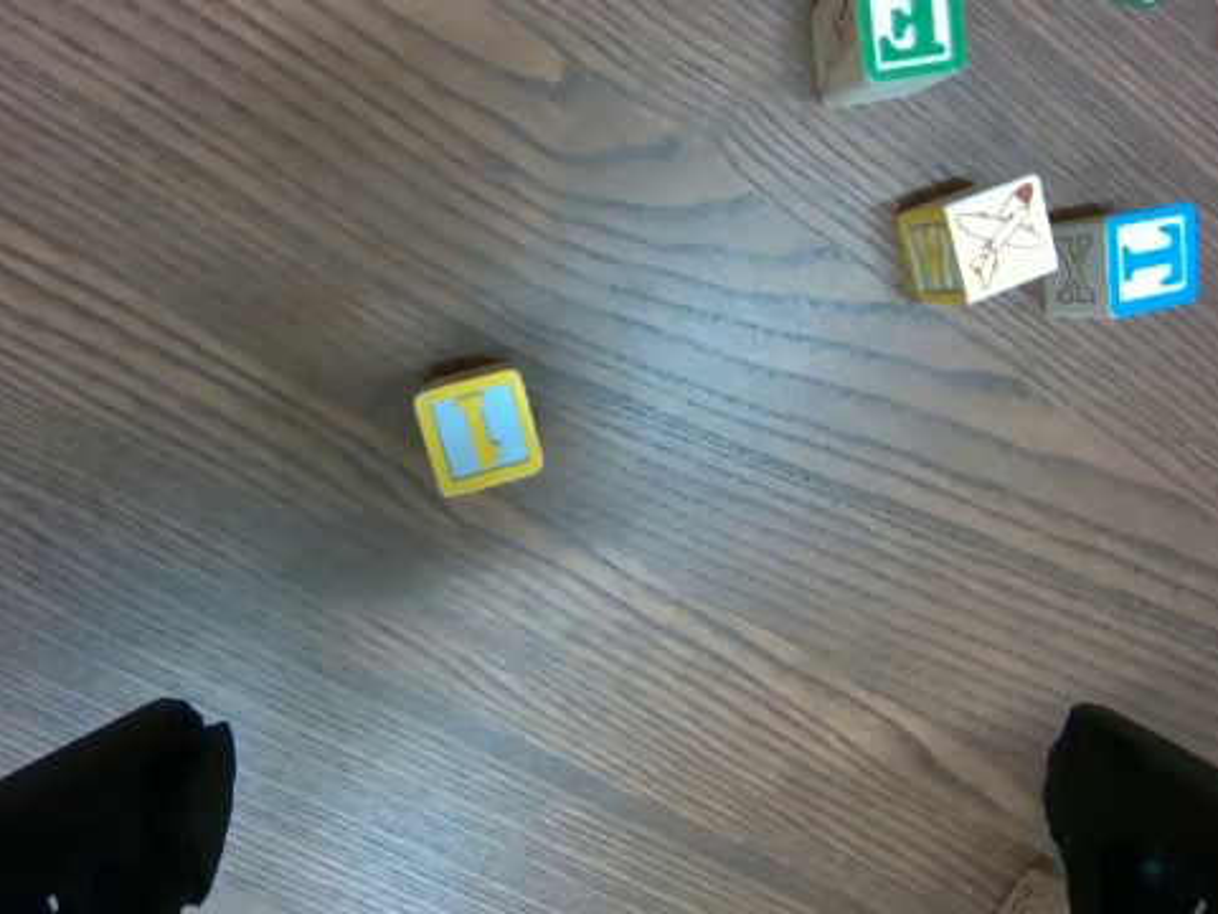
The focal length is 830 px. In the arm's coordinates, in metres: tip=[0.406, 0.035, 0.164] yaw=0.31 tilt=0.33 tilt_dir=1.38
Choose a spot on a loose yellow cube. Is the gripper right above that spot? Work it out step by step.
Loose yellow cube: pixel (478, 430)
Spot straight below the gripper: (520, 477)
Error right in the picture ~ -0.013 m
Error up in the picture ~ 0.019 m
Picture right, in the arm's axes = (cos(yaw), sin(yaw)) = (cos(0.31), sin(0.31)) = (0.952, 0.305)
Picture up, in the arm's axes = (-sin(yaw), cos(yaw)) = (-0.305, 0.952)
Move = error right * picture right + error up * picture up = -0.013 * (0.952, 0.305) + 0.019 * (-0.305, 0.952) = (-0.018, 0.014) m
Target = tip + move = (0.406, 0.035) + (-0.018, 0.014) = (0.388, 0.049) m
Length of the move = sqrt((-0.018)**2 + 0.014**2) = 0.023 m
Lined up (within 0.02 m)? 0.023 >= 0.02, so no
